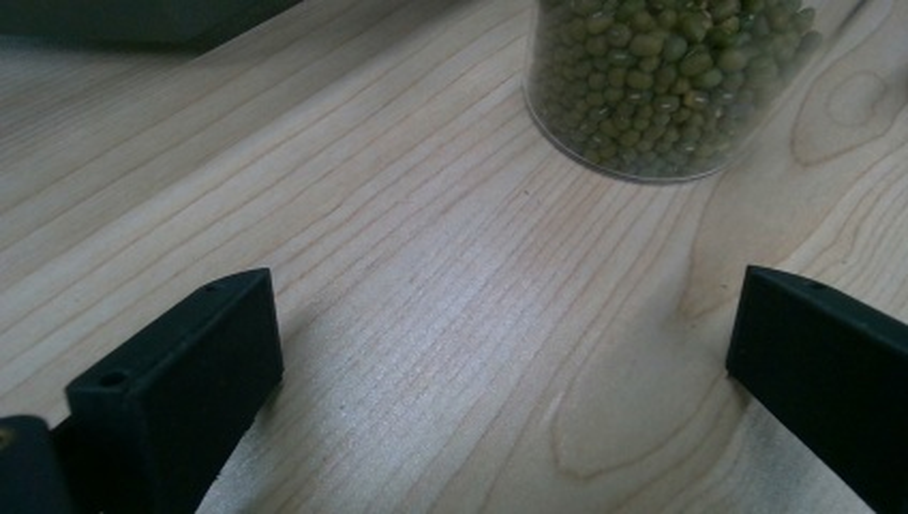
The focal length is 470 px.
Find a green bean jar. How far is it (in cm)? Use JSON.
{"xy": [660, 73], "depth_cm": 8.7}
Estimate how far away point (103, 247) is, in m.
0.10
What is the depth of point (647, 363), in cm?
9.3
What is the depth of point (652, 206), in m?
0.11
